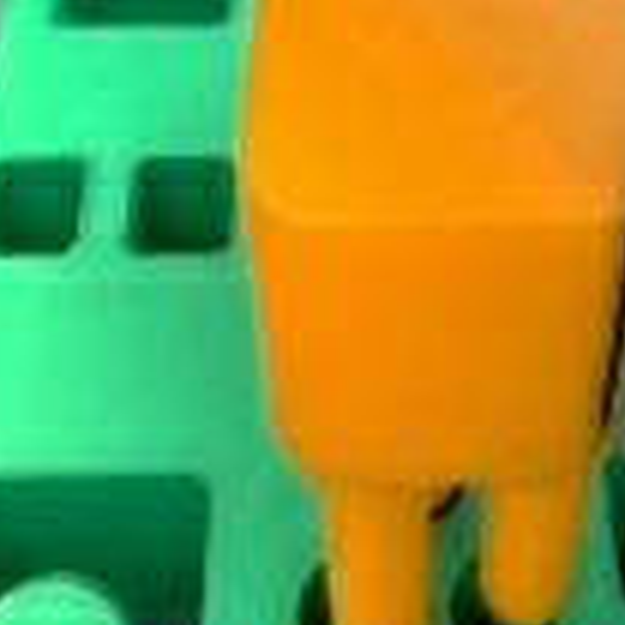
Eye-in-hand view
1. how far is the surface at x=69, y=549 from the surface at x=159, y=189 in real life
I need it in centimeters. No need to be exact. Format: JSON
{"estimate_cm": 8}
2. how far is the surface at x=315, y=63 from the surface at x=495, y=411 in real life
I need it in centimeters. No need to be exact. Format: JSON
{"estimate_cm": 4}
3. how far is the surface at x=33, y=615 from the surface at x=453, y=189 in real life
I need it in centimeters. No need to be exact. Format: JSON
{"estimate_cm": 13}
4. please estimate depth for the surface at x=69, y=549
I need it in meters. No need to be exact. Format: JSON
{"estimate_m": 0.23}
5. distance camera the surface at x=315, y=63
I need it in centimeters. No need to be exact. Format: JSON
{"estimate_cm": 12}
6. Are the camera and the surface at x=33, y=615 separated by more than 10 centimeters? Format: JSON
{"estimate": true}
